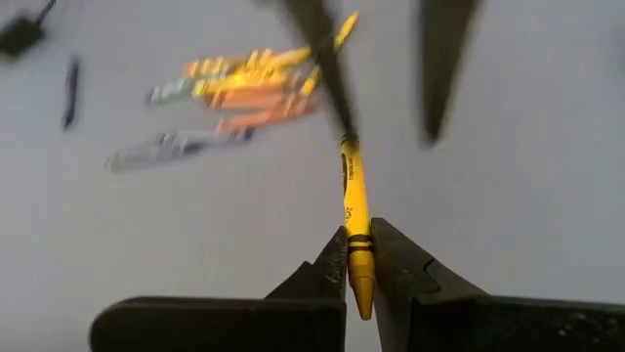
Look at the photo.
Give me the longest visible dimension of the yellow crayon.
Maybe 60 mm.
Checking: how far is the yellow crayon from my camera right now?
103 mm or so.
